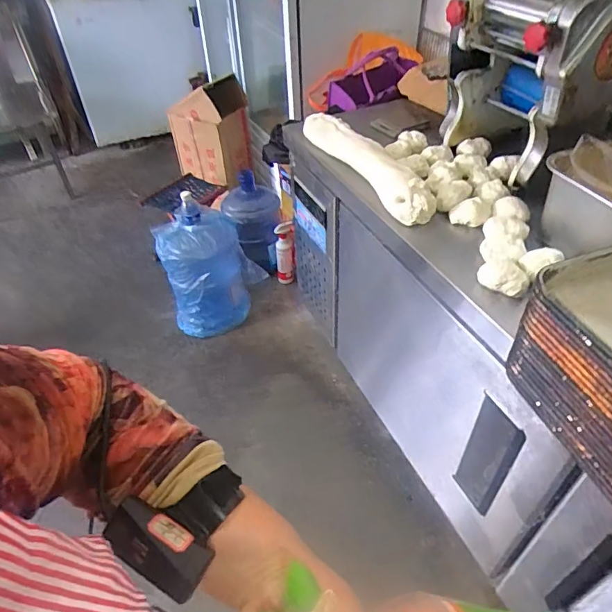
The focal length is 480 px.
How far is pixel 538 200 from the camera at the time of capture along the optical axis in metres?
0.900

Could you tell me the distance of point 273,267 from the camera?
1987 mm

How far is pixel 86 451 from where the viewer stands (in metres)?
0.330

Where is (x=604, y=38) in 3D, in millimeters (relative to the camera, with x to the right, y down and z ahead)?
(504, -451, 803)

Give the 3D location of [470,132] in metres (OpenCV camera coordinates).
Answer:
(0.391, -0.413, 1.134)

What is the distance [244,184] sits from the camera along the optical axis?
5.880 feet

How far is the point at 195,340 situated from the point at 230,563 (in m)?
1.548

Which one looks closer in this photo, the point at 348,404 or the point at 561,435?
the point at 561,435

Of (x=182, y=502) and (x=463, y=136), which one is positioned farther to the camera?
(x=463, y=136)

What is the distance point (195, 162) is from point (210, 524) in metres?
2.046

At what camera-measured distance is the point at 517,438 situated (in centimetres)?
79.7

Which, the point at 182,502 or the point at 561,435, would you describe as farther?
the point at 561,435

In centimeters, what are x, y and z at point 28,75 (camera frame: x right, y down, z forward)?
(-135.8, -112.8, 232.5)

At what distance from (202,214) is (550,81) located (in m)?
1.130

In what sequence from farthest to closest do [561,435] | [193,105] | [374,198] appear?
1. [193,105]
2. [374,198]
3. [561,435]

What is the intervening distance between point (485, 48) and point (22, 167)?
2.242 m

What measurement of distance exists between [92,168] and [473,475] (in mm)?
2385

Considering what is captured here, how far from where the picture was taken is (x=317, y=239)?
4.498 feet

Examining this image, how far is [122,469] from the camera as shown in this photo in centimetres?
33.0

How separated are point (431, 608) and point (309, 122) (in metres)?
1.163

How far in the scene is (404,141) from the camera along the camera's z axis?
3.806 feet

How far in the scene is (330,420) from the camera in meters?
1.572

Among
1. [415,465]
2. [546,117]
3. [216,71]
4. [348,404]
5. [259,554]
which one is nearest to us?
[259,554]
